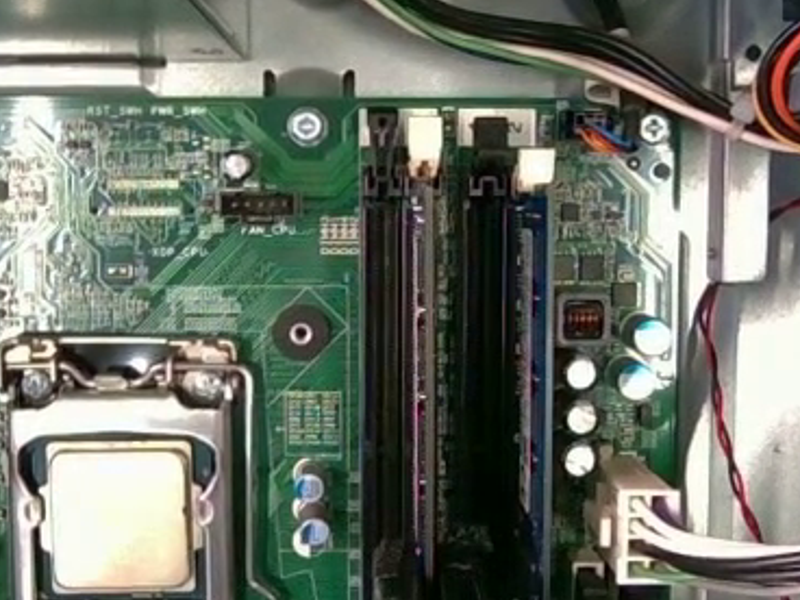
Question: Find the distance between the square metal processor socket seen at (118, 496) and the camera. In inches, please. Format: JSON
Answer: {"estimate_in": 7.0}

Question: Measured side to side, is the square metal processor socket seen at (118, 496) larger than 0.54 inches? Format: JSON
Answer: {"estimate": true}

